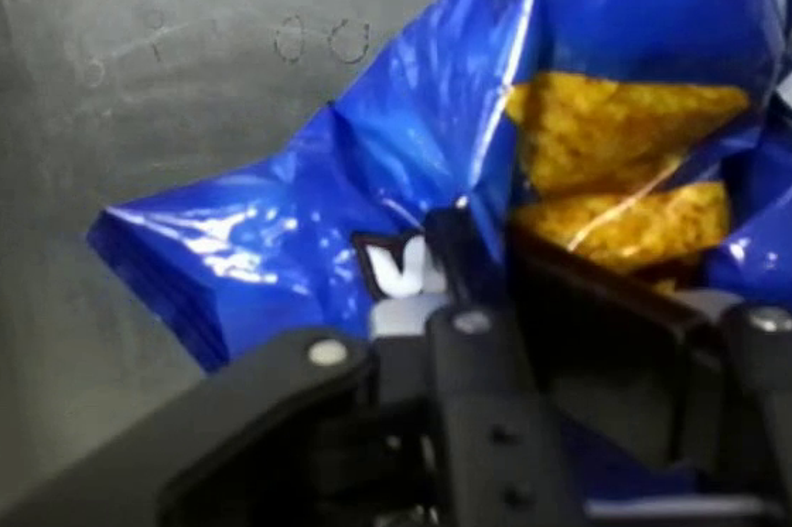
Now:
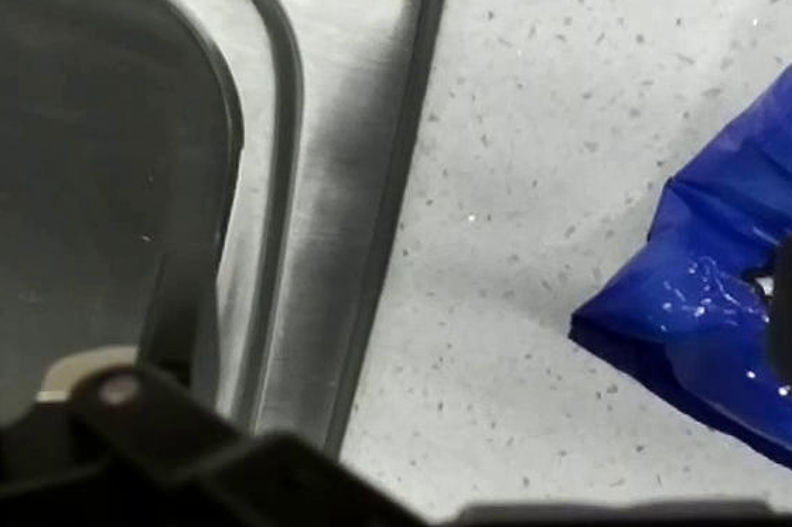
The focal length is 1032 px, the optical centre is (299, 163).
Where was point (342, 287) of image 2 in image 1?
out of view
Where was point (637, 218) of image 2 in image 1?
out of view
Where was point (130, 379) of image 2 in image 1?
on the gripper
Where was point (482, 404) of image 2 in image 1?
out of view
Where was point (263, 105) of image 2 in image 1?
out of view
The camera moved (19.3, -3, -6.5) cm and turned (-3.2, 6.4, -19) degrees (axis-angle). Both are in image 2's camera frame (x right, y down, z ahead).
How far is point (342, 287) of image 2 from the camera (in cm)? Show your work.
Match in image 1: out of view, so can't triangulate
Estimated depth: about 31.0 cm
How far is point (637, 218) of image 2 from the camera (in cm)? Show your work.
Match in image 1: out of view, so can't triangulate
Estimated depth: about 29.2 cm
